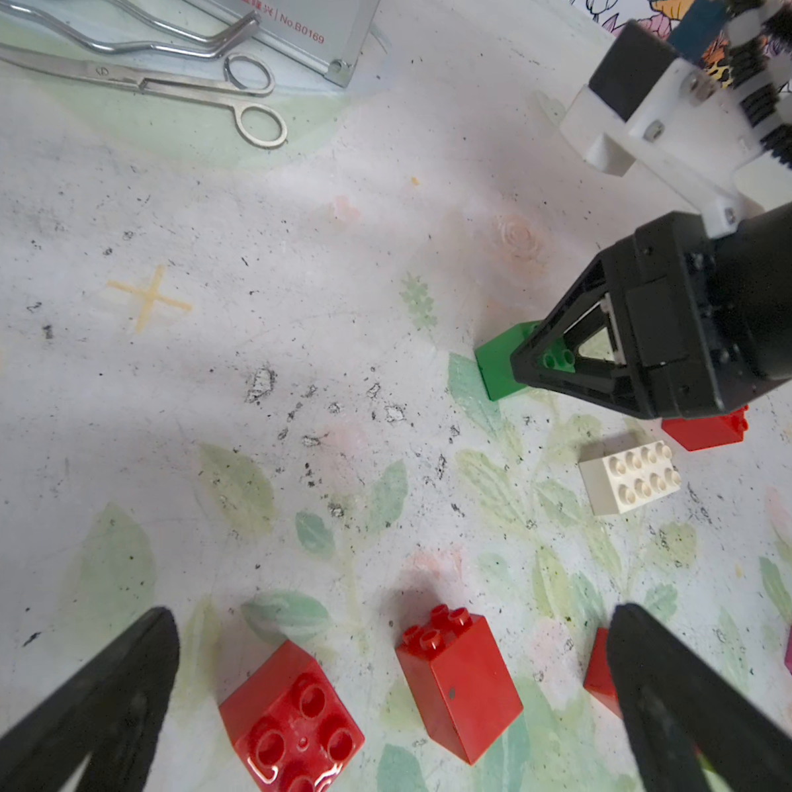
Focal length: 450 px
Prompt: Judging by the photo, is the taller red brick @ (458, 685) more to the left or more to the right than the low red brick @ (289, 719)? Answer in JSON.
Response: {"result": "right"}

Prompt: If the gripper has to get closer to the low red brick @ (289, 719), which way should it move vertically in the image, down or up? Answer in JSON.
Response: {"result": "down"}

Prompt: what vertical direction in the picture gets the gripper away from the taller red brick @ (458, 685), down or up? Answer in JSON.
Response: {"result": "up"}

